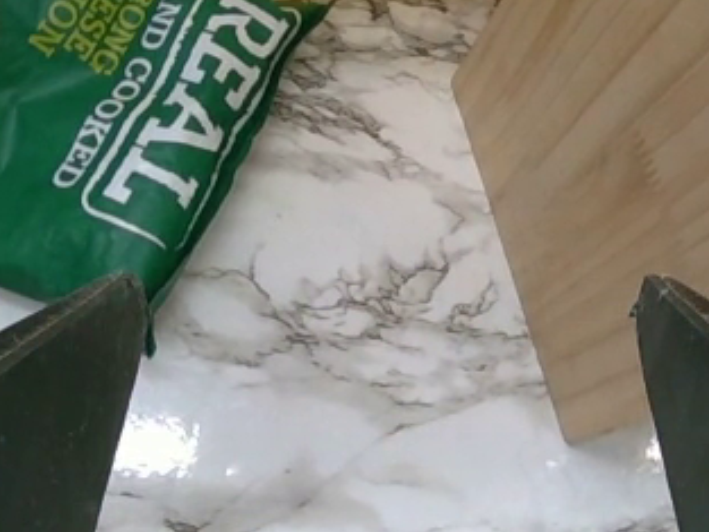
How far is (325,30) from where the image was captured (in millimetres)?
463

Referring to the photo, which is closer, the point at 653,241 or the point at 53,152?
the point at 653,241

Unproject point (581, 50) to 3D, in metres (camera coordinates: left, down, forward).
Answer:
(-0.092, -0.087, 0.348)

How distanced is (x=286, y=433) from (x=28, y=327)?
0.28 metres

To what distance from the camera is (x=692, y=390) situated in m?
0.12

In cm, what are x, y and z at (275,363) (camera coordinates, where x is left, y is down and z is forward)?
(3.4, 4.2, 40.0)

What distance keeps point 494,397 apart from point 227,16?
0.21m

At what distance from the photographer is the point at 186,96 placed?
38.3 cm

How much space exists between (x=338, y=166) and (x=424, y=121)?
0.181ft

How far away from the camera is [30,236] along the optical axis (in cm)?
36.4

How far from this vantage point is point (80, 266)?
1.192 ft

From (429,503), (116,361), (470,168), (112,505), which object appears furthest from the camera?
(470,168)

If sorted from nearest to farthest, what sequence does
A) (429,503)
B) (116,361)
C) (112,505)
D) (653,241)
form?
(116,361) → (653,241) → (112,505) → (429,503)

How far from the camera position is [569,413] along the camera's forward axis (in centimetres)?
41.0

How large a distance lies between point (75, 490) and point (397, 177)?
33.0cm

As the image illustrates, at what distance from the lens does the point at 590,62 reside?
34.4cm

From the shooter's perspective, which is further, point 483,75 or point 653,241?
point 483,75

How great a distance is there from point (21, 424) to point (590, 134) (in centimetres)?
28.7

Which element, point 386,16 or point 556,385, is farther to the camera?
point 386,16

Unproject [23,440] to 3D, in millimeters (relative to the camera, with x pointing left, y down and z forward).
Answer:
(40, 21, 113)

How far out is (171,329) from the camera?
1.293 feet

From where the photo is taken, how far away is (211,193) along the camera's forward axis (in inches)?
15.13

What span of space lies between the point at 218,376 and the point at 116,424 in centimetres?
24.7
